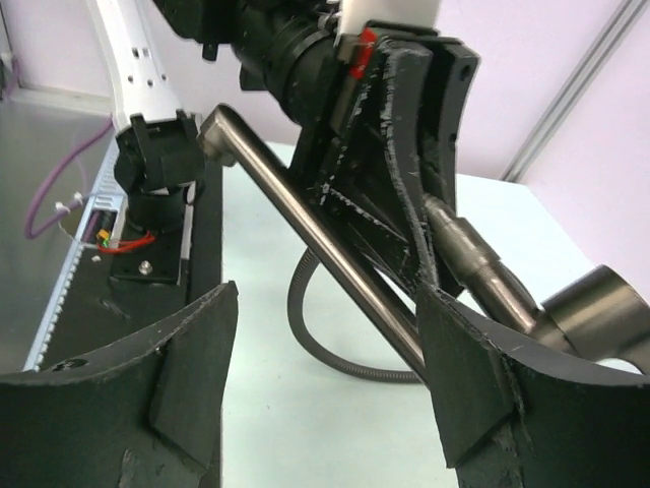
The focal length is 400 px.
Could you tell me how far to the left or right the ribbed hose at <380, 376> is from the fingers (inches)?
That's 2.3 in to the right.
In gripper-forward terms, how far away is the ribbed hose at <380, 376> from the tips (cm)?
Around 8.3 cm forward.
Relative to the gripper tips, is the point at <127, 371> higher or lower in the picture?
The point at <127, 371> is lower in the picture.
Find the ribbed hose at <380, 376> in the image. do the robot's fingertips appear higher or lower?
In the image, the robot's fingertips appear higher than the ribbed hose at <380, 376>.
